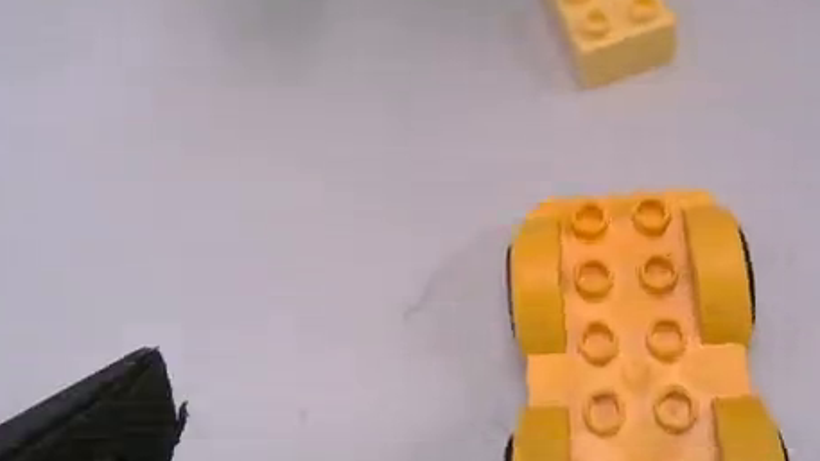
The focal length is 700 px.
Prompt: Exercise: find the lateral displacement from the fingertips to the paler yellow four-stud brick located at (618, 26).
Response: 33 millimetres to the right

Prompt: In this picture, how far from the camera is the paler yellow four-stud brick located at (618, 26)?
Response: 223 millimetres

